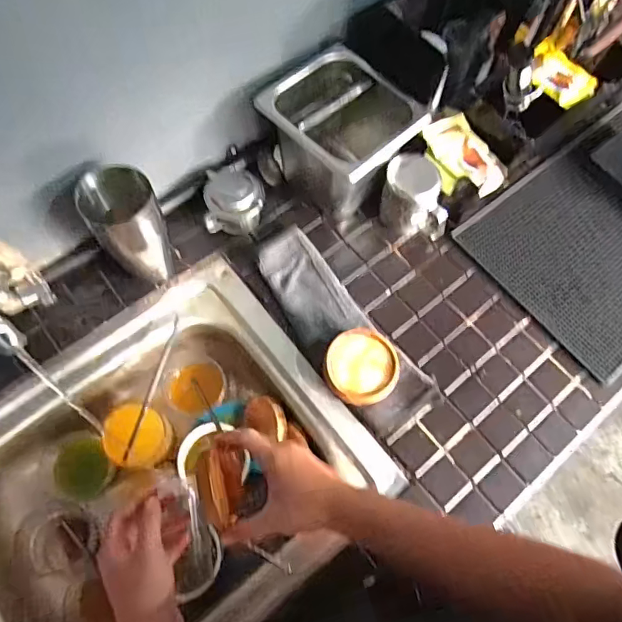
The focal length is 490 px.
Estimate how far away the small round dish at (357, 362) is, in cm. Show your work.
Opposite edges: (360, 327), (360, 407)
Physical size ≈ 10.2 cm
Size in the image = 407 − 327 = 80 px
Depth = focal length × physical size / size in the image = 490 × 10.2 / 80 = 62.5 cm
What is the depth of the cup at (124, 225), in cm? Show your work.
Opposite edges: (98, 166), (158, 286)
Physical size ≈ 17.0 cm
Size in the image = √((158 − 98)² + (286 − 166)²) = 134 px
Depth = focal length × physical size / size in the image = 490 × 17.0 / 134 = 62.2 cm
